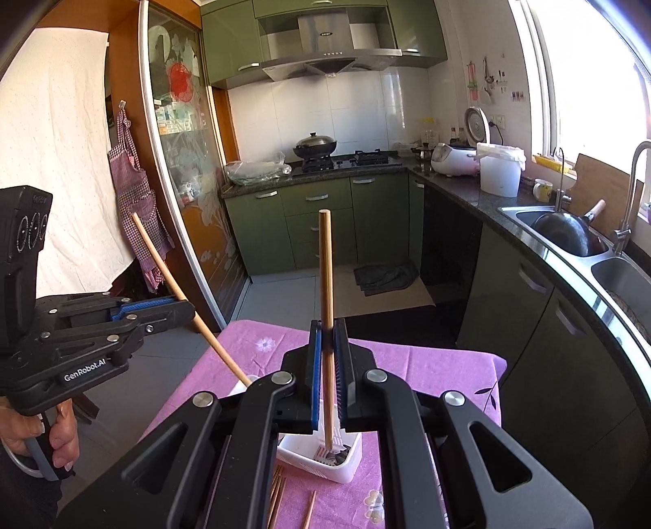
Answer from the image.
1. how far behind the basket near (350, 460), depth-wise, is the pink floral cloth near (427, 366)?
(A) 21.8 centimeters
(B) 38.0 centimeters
A
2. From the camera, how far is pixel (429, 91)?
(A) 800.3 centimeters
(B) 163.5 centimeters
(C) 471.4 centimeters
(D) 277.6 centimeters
B
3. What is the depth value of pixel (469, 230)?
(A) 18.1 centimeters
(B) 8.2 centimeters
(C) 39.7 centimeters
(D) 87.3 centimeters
D
